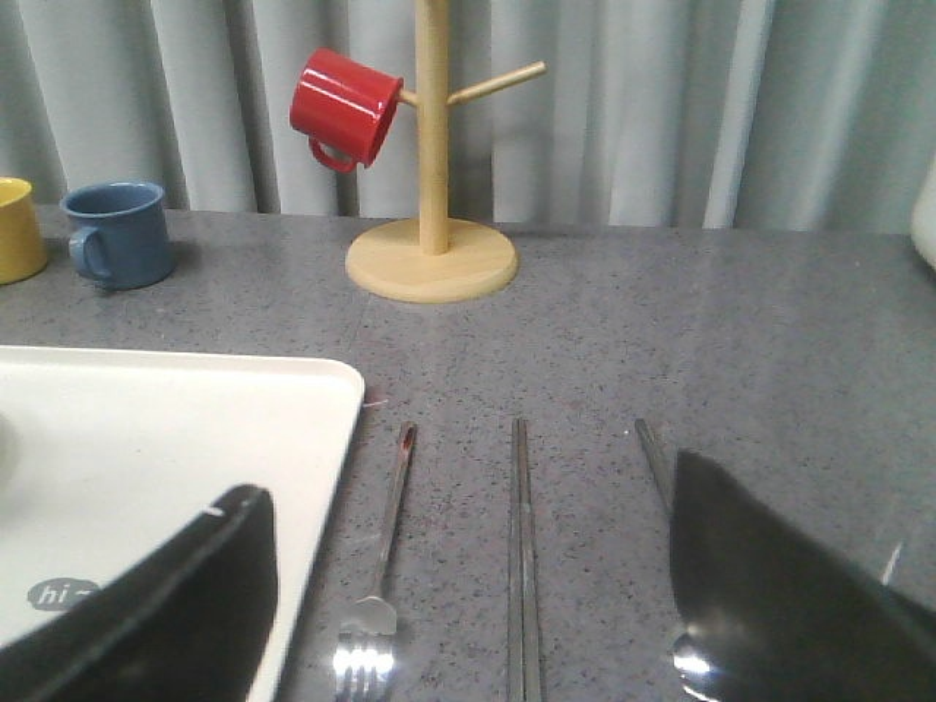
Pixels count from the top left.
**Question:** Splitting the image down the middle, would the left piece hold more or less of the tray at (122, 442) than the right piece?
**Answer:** more

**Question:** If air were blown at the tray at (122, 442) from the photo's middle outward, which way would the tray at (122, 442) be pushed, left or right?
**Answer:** left

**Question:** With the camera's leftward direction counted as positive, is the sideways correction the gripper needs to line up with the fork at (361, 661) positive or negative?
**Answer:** positive

